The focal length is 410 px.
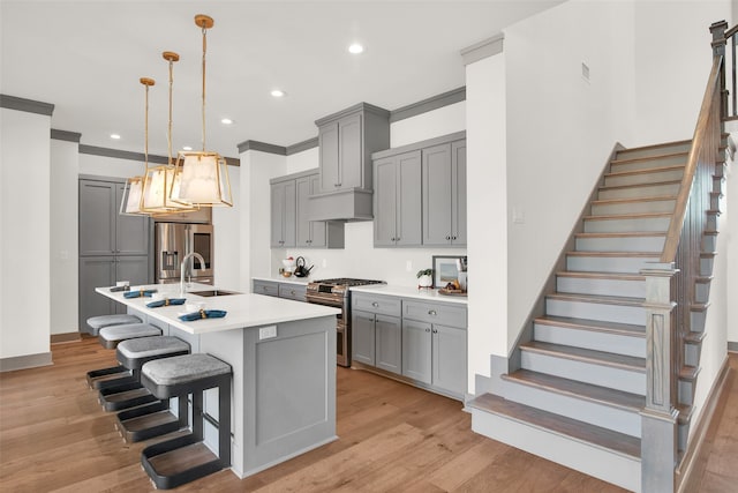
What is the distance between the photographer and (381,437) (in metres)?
2.89

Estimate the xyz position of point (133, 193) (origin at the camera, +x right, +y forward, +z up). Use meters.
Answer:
(-2.21, 3.85, 0.50)

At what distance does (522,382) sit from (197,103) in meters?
4.26

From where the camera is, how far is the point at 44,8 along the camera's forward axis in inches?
110

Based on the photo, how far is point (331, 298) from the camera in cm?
460

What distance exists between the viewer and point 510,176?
3100 millimetres

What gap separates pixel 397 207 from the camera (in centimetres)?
442

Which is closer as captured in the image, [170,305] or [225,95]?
[170,305]

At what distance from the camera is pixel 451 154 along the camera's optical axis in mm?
3869

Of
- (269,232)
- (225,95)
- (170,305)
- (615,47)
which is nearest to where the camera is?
(170,305)

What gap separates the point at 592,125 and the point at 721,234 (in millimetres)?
1598

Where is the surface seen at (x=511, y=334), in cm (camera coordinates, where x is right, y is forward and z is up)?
(109, 313, -67)

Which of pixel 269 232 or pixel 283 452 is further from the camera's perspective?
pixel 269 232

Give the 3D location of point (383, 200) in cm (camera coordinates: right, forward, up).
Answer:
(16, 459, 52)

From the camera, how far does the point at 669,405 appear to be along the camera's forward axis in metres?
2.11

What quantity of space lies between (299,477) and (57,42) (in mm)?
3690

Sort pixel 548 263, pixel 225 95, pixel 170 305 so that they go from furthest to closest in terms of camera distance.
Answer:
pixel 225 95 → pixel 548 263 → pixel 170 305

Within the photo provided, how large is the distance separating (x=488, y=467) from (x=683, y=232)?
1789 millimetres

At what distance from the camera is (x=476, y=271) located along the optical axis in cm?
325

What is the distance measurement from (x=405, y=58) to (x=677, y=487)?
341 cm

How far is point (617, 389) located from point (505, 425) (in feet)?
2.54

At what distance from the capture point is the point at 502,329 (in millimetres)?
3107

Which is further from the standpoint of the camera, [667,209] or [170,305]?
[667,209]
